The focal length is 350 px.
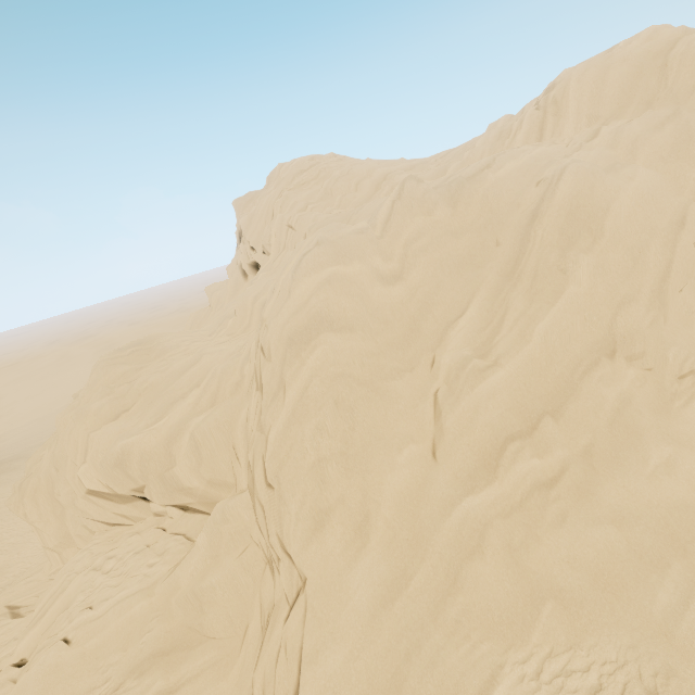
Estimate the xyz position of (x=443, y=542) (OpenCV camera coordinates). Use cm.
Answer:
(182, 370, 659)

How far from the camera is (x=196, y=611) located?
10.6m

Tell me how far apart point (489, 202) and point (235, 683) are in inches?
623

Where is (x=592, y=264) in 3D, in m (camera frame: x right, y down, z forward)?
(6.30, -2.14, 8.94)

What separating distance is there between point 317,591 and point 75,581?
1142 centimetres

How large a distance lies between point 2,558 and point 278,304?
43.8 m

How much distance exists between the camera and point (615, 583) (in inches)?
240

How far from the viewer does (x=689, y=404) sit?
28.3 ft

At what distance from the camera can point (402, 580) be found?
6.61 m

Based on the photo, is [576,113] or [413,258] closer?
[413,258]

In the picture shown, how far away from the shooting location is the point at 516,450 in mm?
7215

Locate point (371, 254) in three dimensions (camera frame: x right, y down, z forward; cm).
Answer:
(66, -250, 937)

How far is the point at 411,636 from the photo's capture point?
6039mm

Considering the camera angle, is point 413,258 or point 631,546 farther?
point 413,258

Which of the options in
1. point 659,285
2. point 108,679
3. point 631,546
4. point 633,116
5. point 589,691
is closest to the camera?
point 589,691

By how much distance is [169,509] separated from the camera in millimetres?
14188

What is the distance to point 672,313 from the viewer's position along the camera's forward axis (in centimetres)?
974

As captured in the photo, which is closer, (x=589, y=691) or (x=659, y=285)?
(x=589, y=691)

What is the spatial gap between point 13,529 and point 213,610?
134 feet

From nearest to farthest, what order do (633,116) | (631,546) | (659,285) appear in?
(631,546)
(659,285)
(633,116)

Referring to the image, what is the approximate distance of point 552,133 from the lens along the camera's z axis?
1360 cm

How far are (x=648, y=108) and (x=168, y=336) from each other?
2057 centimetres

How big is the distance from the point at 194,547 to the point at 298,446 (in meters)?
6.81
